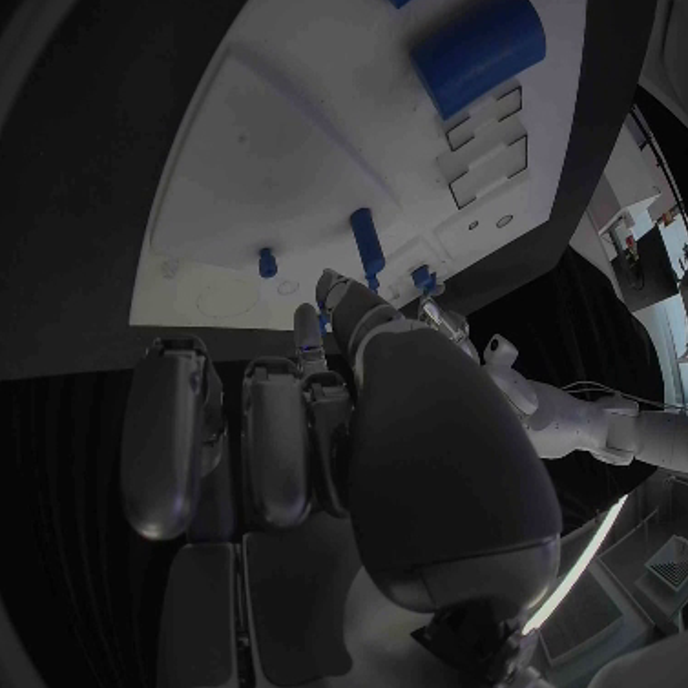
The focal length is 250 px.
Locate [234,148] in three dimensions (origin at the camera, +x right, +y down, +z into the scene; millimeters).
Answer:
(-52, -73, 96)

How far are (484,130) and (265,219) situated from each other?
148mm

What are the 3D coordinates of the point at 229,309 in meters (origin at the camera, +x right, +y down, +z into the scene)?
(-0.119, -0.029, 0.241)

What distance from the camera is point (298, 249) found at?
180 mm

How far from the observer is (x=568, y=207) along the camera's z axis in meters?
0.260

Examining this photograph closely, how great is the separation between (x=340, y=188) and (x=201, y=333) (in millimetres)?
211

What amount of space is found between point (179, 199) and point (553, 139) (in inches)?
11.26

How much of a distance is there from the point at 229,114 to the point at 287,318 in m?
0.238

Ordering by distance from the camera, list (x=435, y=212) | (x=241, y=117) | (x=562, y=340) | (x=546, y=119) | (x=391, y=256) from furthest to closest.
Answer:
(x=562, y=340)
(x=391, y=256)
(x=435, y=212)
(x=546, y=119)
(x=241, y=117)

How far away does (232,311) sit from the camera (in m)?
0.245

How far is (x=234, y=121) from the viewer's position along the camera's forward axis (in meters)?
0.085

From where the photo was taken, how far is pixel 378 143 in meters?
0.134

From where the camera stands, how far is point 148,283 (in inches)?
6.30

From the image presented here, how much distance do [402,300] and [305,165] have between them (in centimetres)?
29.5

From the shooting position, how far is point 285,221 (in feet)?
0.497

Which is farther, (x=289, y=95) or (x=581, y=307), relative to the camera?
(x=581, y=307)

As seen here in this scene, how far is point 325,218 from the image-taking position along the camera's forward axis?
161mm

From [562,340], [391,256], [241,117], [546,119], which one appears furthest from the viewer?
[562,340]

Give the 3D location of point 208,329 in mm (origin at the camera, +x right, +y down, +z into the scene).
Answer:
(-156, -15, 262)

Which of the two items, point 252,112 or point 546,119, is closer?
point 252,112

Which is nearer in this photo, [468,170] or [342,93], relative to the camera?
[342,93]

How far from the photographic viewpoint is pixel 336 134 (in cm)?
11.8

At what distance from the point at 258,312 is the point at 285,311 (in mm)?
35
